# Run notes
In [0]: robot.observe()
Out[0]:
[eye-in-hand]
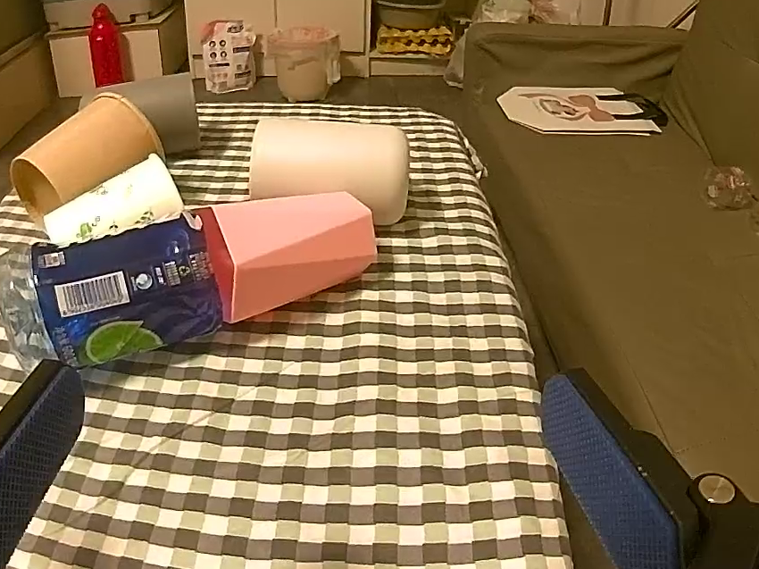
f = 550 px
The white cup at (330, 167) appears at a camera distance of 34.5 cm.
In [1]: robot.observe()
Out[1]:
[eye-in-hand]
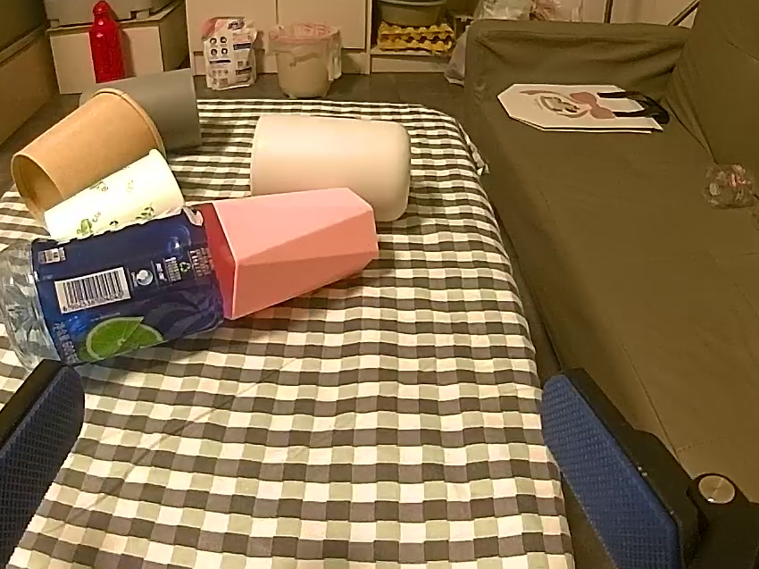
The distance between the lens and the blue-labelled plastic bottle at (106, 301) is 23.9 cm.
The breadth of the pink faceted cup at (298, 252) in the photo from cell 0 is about 5.5 cm.
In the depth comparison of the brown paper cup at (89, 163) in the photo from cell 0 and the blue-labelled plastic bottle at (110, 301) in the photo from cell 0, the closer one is the blue-labelled plastic bottle.
